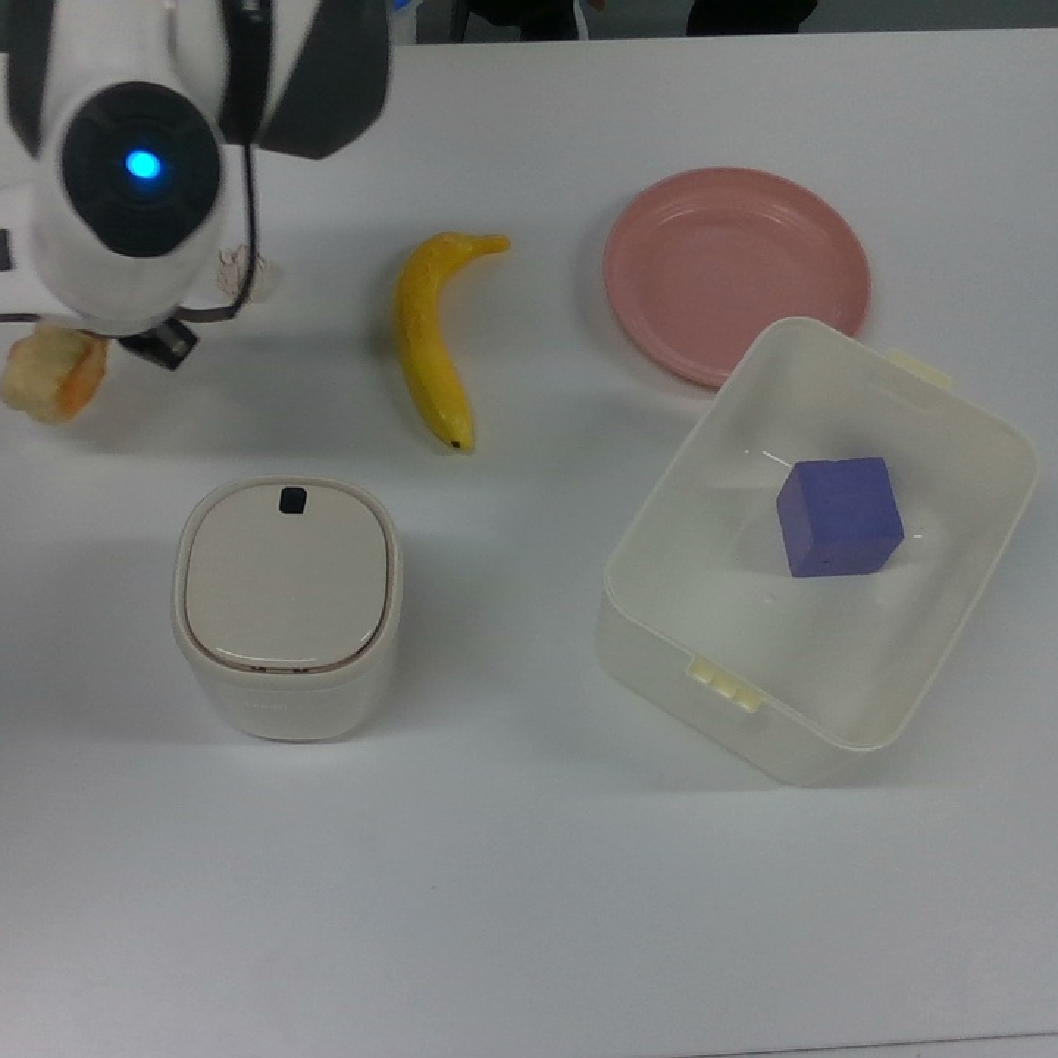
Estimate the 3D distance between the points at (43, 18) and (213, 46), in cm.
7.5
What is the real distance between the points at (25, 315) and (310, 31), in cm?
20.9
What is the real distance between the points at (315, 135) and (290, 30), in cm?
5.2
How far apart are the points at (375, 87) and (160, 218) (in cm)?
14.2
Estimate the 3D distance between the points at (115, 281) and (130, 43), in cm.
10.2
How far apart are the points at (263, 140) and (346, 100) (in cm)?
4.9
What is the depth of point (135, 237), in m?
0.559
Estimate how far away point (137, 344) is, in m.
0.840
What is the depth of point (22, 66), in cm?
58.6
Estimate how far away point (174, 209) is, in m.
0.559
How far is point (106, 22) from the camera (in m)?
0.569
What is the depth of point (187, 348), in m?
0.821
